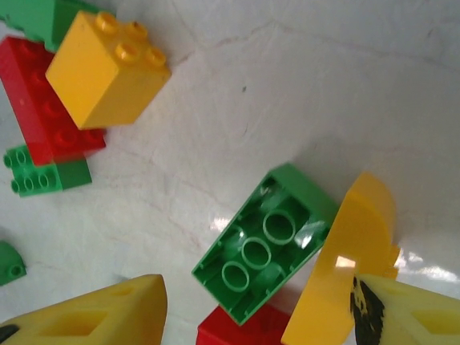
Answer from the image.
<question>If the small green lego at (x=13, y=270) is towed to the left on screen, is it being pulled toward the green brick at (x=278, y=230)?</question>
<answer>no</answer>
<question>Tapping the small green lego at (x=13, y=270) on its right side as the camera sees it: will that move the small green lego at (x=13, y=270) away from the green brick at (x=278, y=230)?</question>
<answer>yes</answer>
